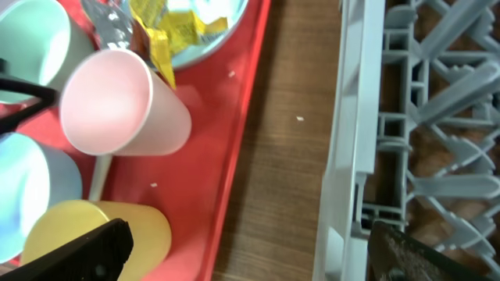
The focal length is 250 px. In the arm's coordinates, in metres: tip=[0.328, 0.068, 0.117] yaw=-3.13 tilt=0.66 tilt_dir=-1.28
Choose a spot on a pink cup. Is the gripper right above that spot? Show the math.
Pink cup: pixel (118, 105)
Going straight down, the gripper lands at: (278, 209)
Error right in the picture ≈ -0.123 m
Error up in the picture ≈ 0.082 m
Picture right, in the arm's axes = (cos(yaw), sin(yaw)) = (cos(-3.13), sin(-3.13)) = (-1.000, -0.012)
Picture up, in the arm's axes = (-sin(yaw), cos(yaw)) = (0.012, -1.000)
Move = error right * picture right + error up * picture up = -0.123 * (-1.000, -0.012) + 0.082 * (0.012, -1.000) = (0.124, -0.081) m
Target = tip + move = (0.328, 0.068) + (0.124, -0.081) = (0.452, -0.013) m
Length of the move = sqrt(0.124^2 + (-0.081)^2) = 0.148 m
Lined up (within 0.02 m)? 0.148 >= 0.02, so no
